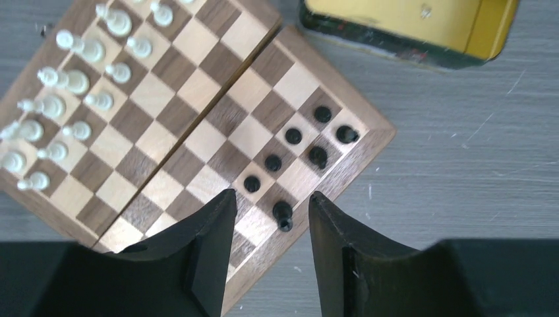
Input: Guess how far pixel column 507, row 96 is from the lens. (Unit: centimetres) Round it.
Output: 29 centimetres
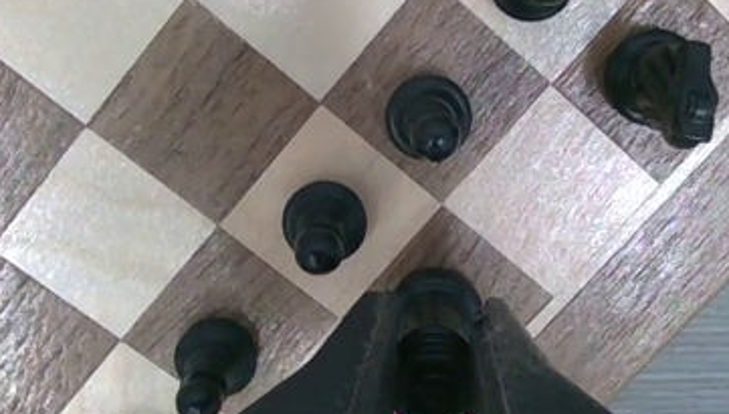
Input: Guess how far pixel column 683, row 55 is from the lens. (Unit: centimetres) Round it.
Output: 14 centimetres
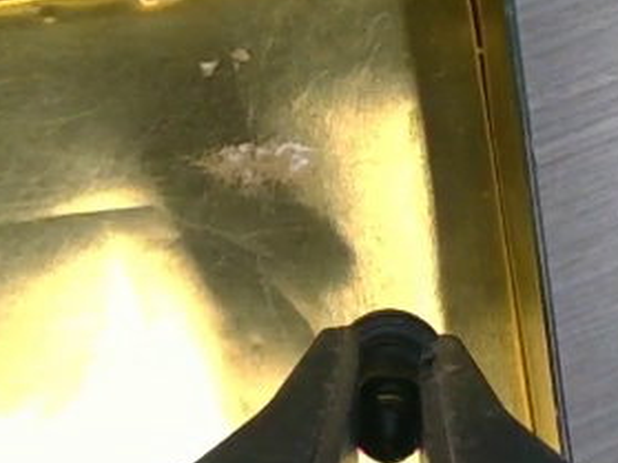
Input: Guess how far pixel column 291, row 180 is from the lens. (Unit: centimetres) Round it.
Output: 21 centimetres
